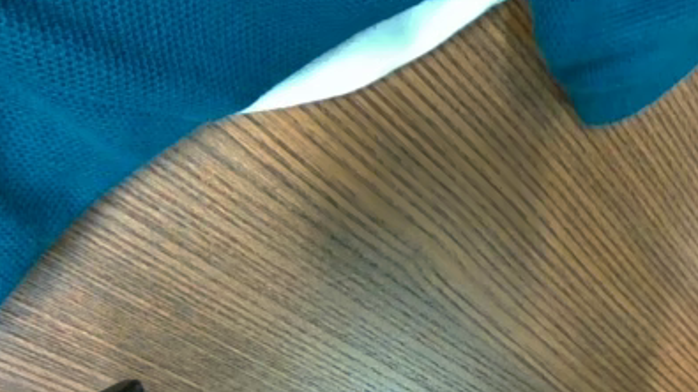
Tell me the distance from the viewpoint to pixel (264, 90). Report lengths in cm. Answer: around 11.3 centimetres
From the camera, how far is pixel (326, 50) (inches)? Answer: around 4.4 inches
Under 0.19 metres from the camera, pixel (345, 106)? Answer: yes
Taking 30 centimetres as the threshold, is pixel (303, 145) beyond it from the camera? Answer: no
